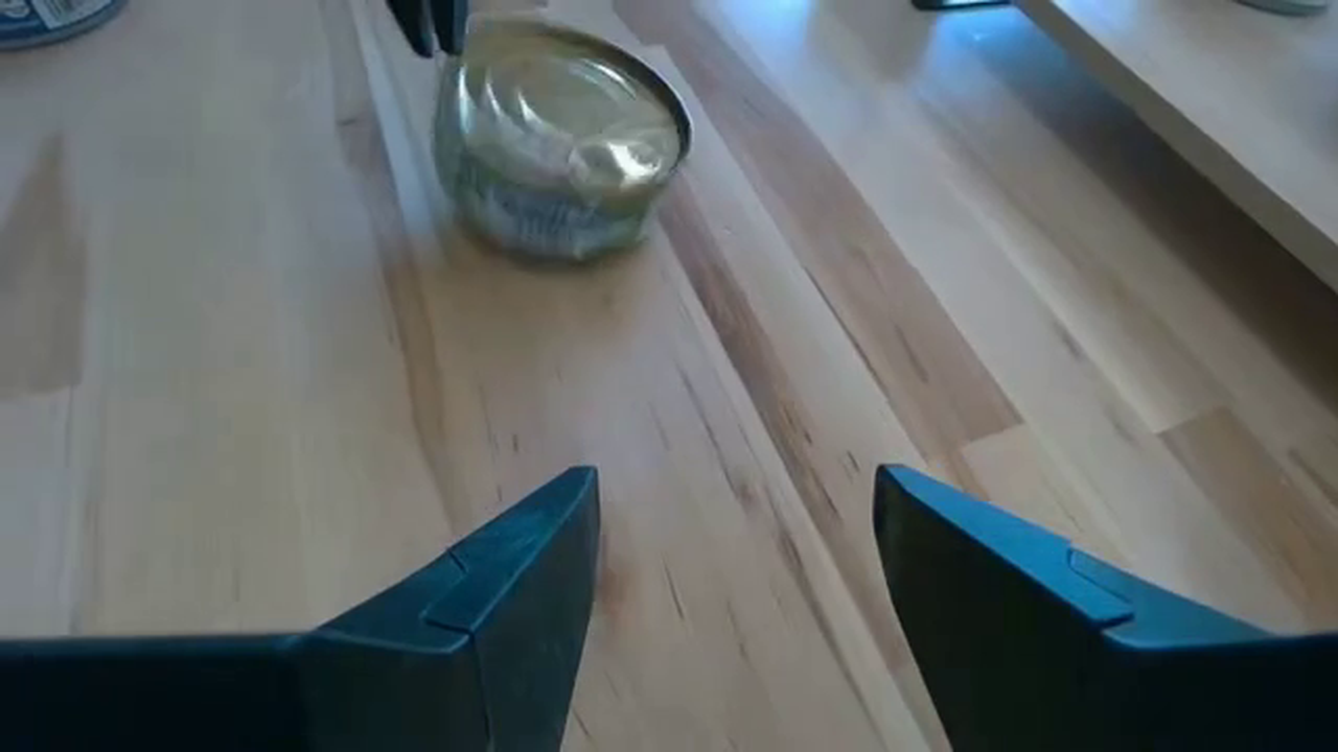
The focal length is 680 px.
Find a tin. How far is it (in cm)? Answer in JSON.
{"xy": [559, 128], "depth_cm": 21.4}
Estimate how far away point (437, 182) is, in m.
0.249
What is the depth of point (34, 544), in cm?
16.2
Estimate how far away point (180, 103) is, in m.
0.253
